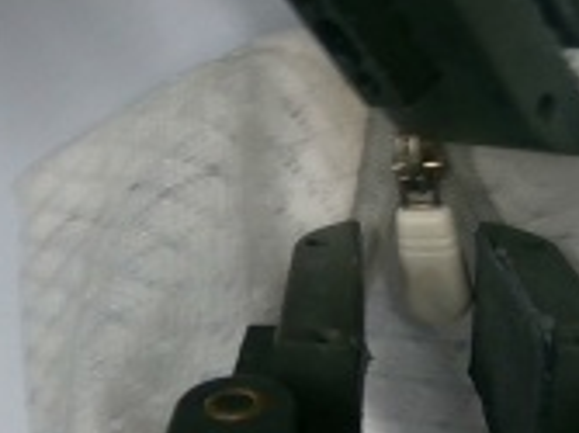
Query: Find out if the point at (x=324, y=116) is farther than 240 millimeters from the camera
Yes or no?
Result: No
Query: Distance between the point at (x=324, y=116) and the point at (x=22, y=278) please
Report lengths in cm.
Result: Approximately 6.3 centimeters
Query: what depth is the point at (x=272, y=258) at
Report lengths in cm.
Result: Approximately 11.8 centimeters
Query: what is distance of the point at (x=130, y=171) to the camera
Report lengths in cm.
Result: Approximately 13.7 centimeters
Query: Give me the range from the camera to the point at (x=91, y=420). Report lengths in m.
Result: Approximately 0.131 meters
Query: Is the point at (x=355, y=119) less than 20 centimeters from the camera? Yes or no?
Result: Yes
